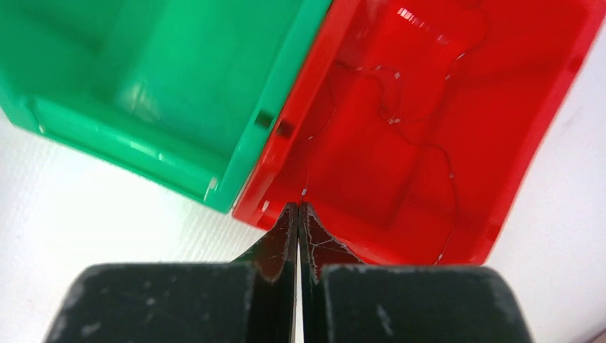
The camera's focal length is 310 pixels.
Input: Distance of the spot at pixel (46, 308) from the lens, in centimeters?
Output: 20.1
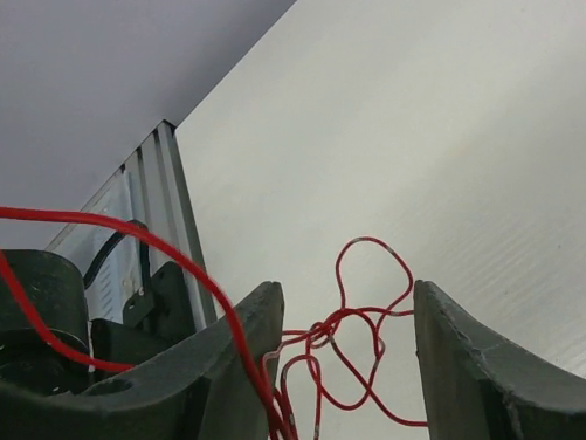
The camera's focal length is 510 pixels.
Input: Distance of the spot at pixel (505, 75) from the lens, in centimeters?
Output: 28.6
